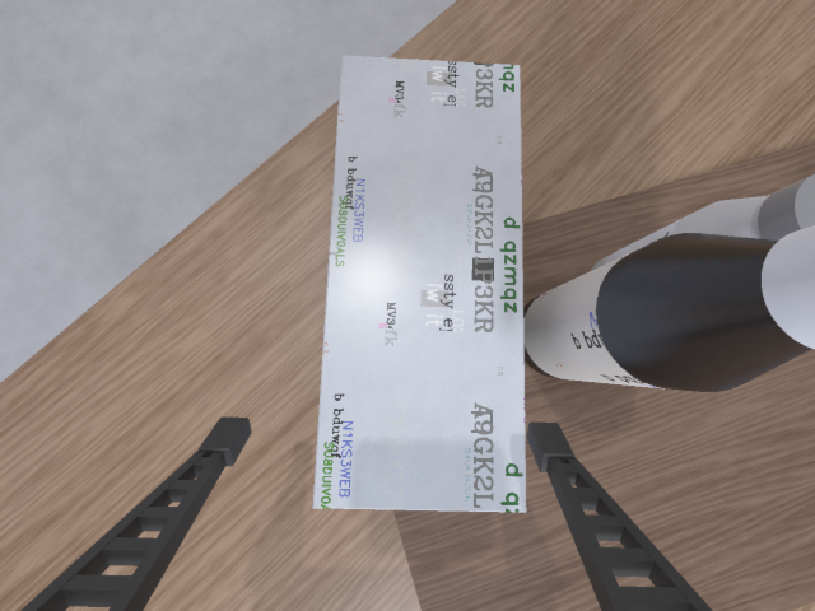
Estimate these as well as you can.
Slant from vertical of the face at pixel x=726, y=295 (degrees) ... 23
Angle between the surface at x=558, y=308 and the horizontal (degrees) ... 90
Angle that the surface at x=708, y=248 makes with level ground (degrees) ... 67
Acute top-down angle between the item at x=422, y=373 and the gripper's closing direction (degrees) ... 89
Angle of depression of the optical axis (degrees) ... 81
